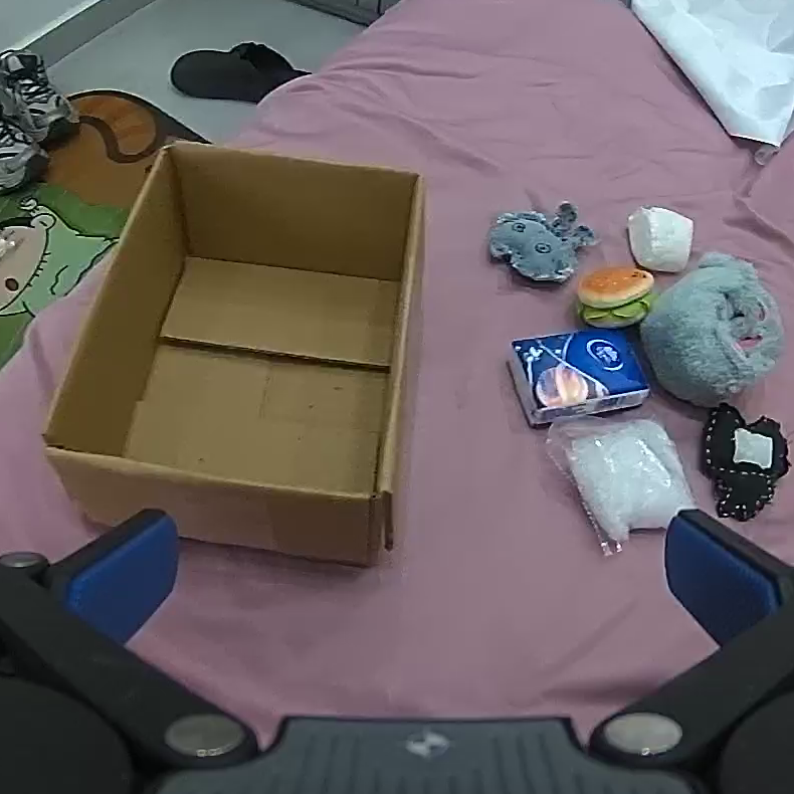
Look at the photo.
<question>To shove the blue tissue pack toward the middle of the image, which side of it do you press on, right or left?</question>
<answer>Right</answer>
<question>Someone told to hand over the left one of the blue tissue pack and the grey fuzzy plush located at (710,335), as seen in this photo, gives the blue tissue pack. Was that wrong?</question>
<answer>No</answer>
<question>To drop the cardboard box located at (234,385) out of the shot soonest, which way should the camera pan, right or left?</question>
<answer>Right</answer>
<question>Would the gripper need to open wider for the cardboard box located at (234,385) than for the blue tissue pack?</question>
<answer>Yes</answer>
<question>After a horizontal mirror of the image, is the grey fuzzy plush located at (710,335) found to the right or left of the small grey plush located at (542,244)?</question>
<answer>Left</answer>
